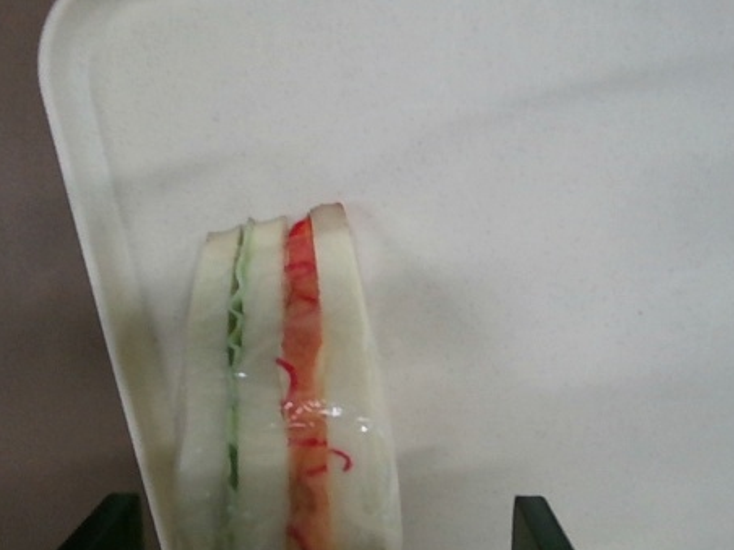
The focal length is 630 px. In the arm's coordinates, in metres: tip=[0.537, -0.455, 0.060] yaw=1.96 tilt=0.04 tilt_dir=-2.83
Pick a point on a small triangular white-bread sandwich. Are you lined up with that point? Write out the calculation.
Small triangular white-bread sandwich: pixel (291, 443)
Where the gripper would land: (332, 505)
Error right in the image ~ -0.010 m
Error up in the image ~ 0.018 m
Image right, in the arm's axes = (cos(yaw), sin(yaw)) = (cos(1.96), sin(1.96)) = (-0.379, 0.925)
Image up, in the arm's axes = (-sin(yaw), cos(yaw)) = (-0.925, -0.379)
Move = error right * image right + error up * image up = -0.010 * (-0.379, 0.925) + 0.018 * (-0.925, -0.379) = (-0.013, -0.016) m
New position = tip + move = (0.537, -0.455) + (-0.013, -0.016) = (0.524, -0.471) m
Distance to move = sqrt((-0.013)**2 + (-0.016)**2) = 0.021 m
Lined up (within 0.02 m)? 0.021 >= 0.02, so no
